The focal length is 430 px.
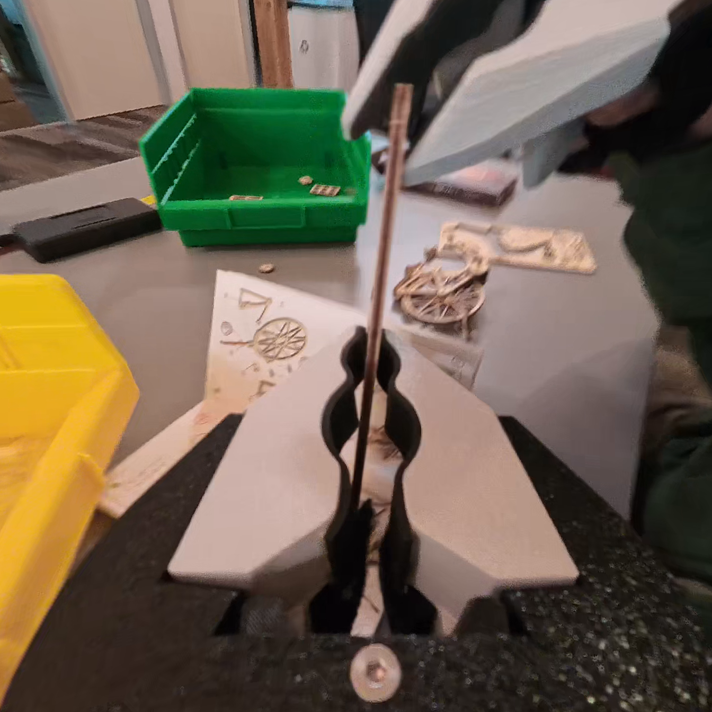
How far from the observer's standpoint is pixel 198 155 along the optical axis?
587 mm

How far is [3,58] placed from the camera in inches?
128.57

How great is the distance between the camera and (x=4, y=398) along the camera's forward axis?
9.58 inches

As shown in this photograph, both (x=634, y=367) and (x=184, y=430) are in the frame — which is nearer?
(x=184, y=430)

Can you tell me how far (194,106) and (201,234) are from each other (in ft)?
0.853

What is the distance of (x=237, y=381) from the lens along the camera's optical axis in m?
0.274

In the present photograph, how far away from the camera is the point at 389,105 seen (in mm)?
110

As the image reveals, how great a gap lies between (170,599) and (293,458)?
1.22 inches

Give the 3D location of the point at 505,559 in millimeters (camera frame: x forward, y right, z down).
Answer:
(64, 23, 32)

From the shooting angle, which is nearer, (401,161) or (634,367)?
(401,161)

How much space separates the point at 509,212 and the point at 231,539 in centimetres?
58.8

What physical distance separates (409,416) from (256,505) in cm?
3.9

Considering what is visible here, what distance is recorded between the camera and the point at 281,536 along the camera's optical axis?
68mm

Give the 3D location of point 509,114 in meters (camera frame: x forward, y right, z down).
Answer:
(0.099, 0.035, -0.055)

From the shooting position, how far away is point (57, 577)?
17.0cm

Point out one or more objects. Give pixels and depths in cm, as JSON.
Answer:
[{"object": "black power bank", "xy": [82, 225], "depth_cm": 44.8}, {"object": "green bin", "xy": [258, 176], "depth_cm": 64.1}, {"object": "thin laser-cut wooden sheet", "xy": [388, 225], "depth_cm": 12.3}, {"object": "part-built wooden bicycle", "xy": [440, 297], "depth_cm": 36.5}, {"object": "grey table", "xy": [550, 363], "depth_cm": 32.9}, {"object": "printed instruction sheet", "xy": [269, 336], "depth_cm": 25.8}]

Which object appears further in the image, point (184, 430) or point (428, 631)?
point (184, 430)

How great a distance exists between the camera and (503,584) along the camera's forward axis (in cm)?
6.1
